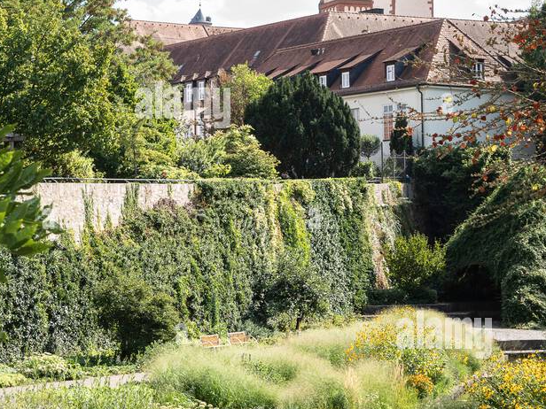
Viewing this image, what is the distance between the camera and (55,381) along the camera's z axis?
1490 cm

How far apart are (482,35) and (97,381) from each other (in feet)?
134

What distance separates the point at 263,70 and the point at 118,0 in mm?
18740

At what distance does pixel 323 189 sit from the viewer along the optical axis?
1061 inches

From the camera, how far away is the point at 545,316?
79.4 feet

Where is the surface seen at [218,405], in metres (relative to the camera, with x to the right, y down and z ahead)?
(-0.70, 2.56, 12.36)

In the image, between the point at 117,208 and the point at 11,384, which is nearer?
the point at 11,384

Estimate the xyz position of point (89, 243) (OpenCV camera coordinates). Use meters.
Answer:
(-3.63, 0.78, 18.76)

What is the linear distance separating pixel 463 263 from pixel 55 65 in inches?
483

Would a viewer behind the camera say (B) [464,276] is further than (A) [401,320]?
Yes

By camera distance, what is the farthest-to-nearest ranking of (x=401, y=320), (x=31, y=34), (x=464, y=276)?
(x=464, y=276) → (x=31, y=34) → (x=401, y=320)

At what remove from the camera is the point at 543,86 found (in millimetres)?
6853

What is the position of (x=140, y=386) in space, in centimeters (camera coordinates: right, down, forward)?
(-166, 227, 1203)

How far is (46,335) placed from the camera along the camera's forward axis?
17350 millimetres

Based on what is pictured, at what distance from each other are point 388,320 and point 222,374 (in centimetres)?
573

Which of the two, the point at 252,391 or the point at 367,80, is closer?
the point at 252,391

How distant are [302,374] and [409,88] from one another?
95.5 feet

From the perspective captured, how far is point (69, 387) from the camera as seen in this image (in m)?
12.5

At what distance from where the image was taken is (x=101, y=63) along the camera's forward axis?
927 inches

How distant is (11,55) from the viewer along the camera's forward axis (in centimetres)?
2238

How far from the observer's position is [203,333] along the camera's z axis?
21207mm

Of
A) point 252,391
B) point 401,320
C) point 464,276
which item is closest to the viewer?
point 252,391

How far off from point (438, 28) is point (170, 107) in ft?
52.3
